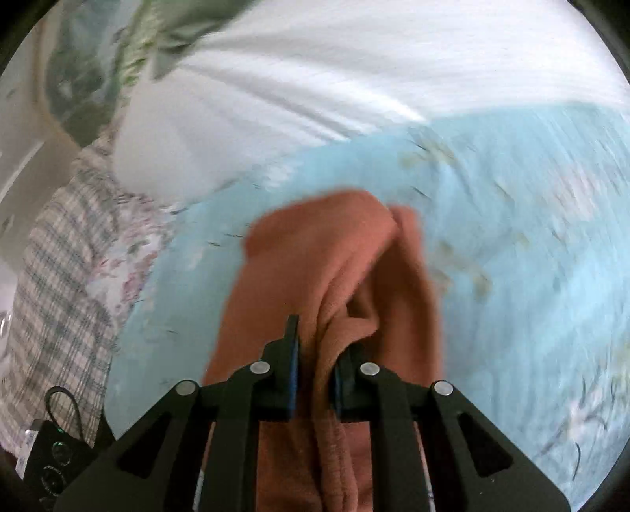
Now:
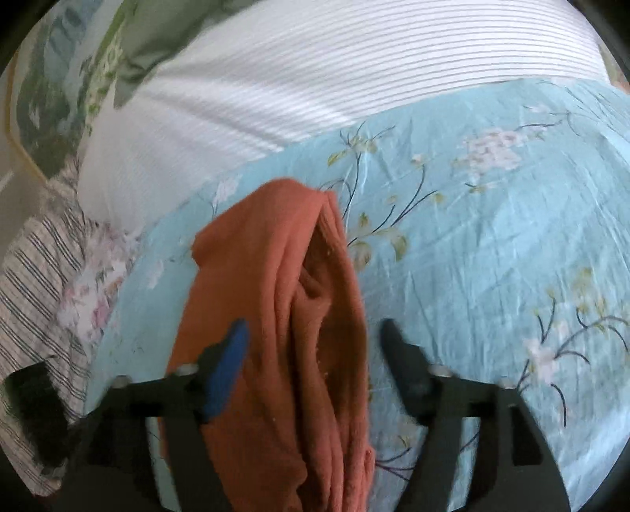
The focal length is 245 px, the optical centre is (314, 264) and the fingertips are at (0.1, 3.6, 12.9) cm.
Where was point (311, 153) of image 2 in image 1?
[379, 150]
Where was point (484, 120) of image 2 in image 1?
[566, 153]
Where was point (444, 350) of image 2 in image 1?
[501, 401]
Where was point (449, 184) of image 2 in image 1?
[531, 223]
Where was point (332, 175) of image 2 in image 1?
[404, 181]
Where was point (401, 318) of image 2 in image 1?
[468, 363]
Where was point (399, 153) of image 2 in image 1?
[480, 172]
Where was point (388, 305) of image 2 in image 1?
[458, 346]
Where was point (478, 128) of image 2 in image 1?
[560, 161]
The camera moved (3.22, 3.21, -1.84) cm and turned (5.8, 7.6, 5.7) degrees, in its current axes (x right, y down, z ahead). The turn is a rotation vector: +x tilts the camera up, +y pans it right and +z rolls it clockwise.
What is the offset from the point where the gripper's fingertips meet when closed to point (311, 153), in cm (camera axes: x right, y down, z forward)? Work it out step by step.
Same point in image 1: (379, 150)
Lens distortion: too large to triangulate
Depth by eye ~ 30.9 cm
Right of the camera ~ -0.4 cm
Down from the camera ~ -15.1 cm
Offset = (right, down, depth) - fingertips = (-0.4, -15.1, 30.9) - (0.1, 3.6, 12.9) = (-0.5, -18.7, 18.0) cm
Between the fingers? no
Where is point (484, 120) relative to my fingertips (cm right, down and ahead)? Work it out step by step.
Same point in image 1: (566, 153)
Lens distortion: too large to triangulate
Depth by eye ~ 17.4 cm
Right of the camera ~ 17.7 cm
Down from the camera ~ -14.9 cm
Offset = (right, down, depth) - fingertips = (17.7, -14.9, 17.4) - (0.1, 3.6, 12.9) = (17.6, -18.5, 4.5) cm
Between the fingers? no
